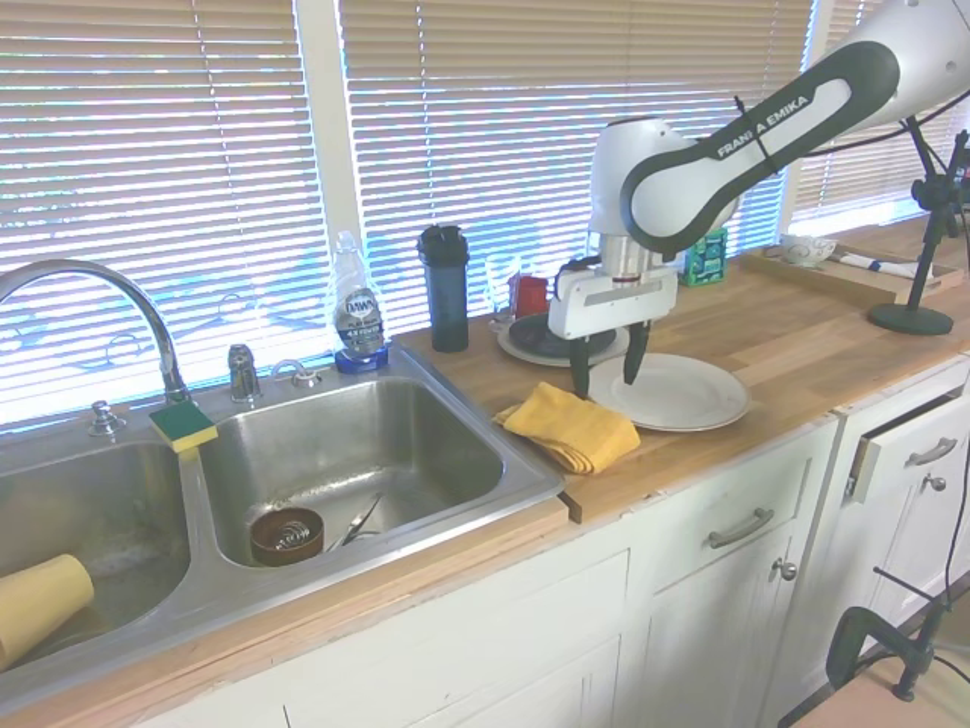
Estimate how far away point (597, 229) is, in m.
0.738
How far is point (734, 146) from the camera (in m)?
0.557
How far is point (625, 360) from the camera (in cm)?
86.6
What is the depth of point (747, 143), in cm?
55.2
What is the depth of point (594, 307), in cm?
75.9
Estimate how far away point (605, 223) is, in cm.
72.9
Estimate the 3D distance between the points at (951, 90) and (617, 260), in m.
0.342
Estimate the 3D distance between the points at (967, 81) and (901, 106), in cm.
5.3
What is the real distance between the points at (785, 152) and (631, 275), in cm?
24.7
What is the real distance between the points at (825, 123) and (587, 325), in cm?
33.3
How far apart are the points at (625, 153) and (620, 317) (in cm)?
20.8
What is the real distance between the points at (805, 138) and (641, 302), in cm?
30.6
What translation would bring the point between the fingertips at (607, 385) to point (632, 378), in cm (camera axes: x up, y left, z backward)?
1.1, -3.9, -1.0
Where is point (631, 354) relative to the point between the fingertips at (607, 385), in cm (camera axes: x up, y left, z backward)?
4.5, -3.5, -0.2
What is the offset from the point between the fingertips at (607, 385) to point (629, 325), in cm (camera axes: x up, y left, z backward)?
8.5, -3.0, 0.8
